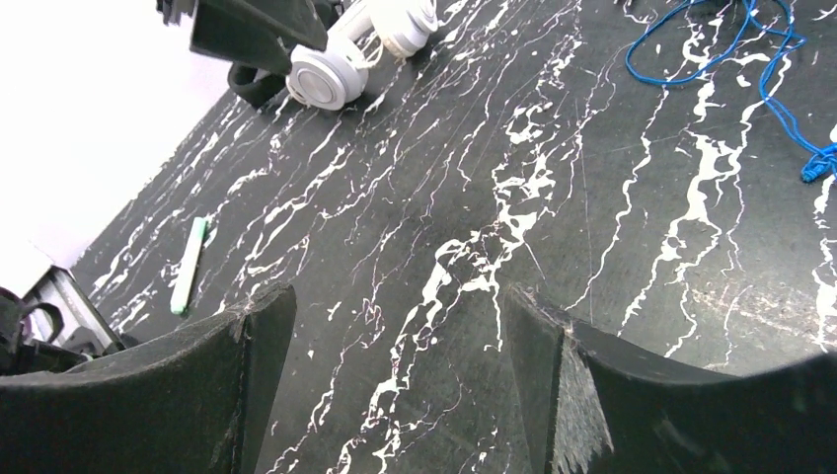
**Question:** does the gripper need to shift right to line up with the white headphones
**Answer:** no

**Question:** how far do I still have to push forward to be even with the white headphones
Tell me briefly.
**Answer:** About 32.7 cm, forward only.

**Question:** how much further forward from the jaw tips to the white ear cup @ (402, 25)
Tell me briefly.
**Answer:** The white ear cup @ (402, 25) is 35.5 cm ahead.

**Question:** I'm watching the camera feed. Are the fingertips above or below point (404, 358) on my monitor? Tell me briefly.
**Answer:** In the photo, the fingertips are above point (404, 358).

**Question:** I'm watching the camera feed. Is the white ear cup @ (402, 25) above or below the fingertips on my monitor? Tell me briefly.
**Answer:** The white ear cup @ (402, 25) appears above the fingertips in the image.

